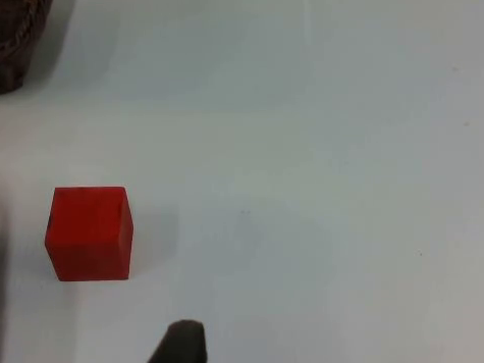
### distance from camera to the red cube, in cm?
Approximately 40.1 centimeters.

### I'm curious how wide the red cube is. Report lengths in cm.
Approximately 6.0 centimeters.

